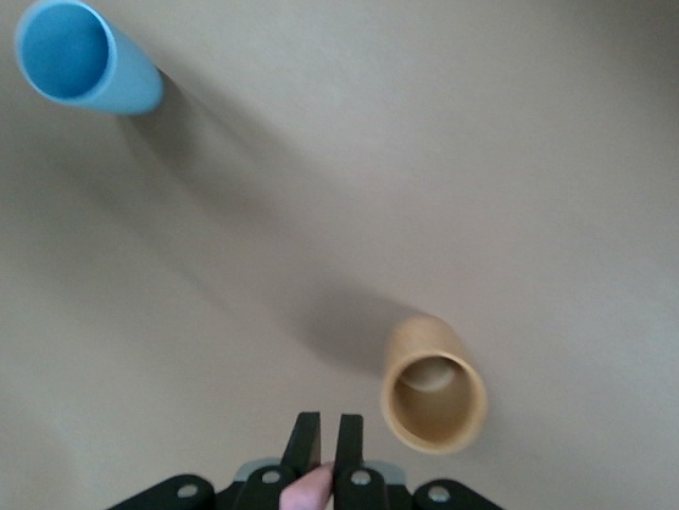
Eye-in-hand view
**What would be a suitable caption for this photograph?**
A black gripper holds a pink object near a tan cup, with a blue cup farther away on a pale surface.

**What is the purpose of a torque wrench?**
A torque wrench is used to tighten a fastener to a specified torque.

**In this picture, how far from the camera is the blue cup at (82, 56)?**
It's 442 millimeters away.

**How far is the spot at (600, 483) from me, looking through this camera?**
Looks like 471 millimeters.

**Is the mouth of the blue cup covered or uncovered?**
The mouth of the blue cup is uncovered.

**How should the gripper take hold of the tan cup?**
It should close gently on the outer wall and avoid tipping the cup over.

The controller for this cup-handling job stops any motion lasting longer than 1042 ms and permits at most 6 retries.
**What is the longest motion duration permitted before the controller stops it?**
1042 ms

